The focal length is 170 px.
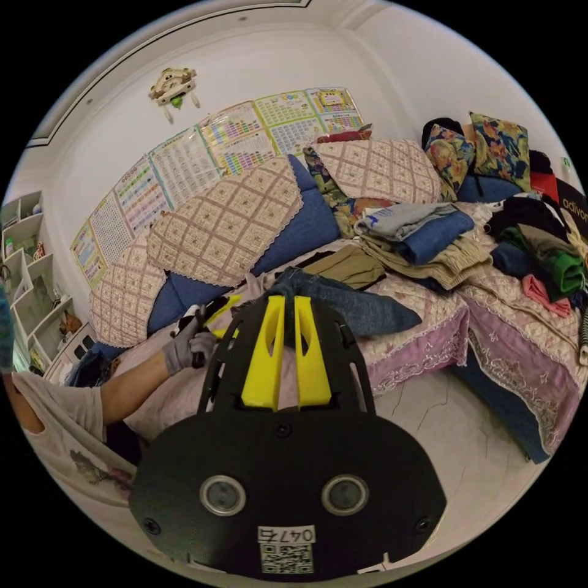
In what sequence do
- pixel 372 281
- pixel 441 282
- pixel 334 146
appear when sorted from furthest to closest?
pixel 334 146, pixel 372 281, pixel 441 282

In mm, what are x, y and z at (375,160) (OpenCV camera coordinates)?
(639, -1102, 1037)

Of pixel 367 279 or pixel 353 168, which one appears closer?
pixel 367 279

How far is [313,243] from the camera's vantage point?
1163mm

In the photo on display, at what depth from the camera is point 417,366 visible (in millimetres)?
534

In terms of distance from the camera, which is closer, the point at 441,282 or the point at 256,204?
the point at 441,282

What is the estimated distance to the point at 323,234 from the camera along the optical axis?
1.164 meters

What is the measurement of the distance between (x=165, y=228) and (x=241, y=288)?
0.813 meters

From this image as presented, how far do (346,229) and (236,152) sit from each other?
130.4 centimetres

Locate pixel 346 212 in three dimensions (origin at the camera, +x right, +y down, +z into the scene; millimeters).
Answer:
(366, -609, 1118)

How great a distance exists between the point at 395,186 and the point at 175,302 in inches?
77.66

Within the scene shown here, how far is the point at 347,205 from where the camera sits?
1104 mm

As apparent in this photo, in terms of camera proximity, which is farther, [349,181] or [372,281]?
[349,181]

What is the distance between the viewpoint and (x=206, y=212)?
40.72 inches

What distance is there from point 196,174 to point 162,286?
110.9cm

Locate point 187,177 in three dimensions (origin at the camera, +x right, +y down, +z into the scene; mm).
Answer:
(-1051, -1162, 1235)

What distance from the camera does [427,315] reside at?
492 millimetres

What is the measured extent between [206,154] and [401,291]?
76.58 inches

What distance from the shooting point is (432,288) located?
1.708 ft

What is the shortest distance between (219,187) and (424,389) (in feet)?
6.354

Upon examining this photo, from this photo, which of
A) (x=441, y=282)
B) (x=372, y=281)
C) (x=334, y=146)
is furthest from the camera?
(x=334, y=146)

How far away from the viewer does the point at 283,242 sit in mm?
1102

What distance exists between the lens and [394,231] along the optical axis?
1.555 feet
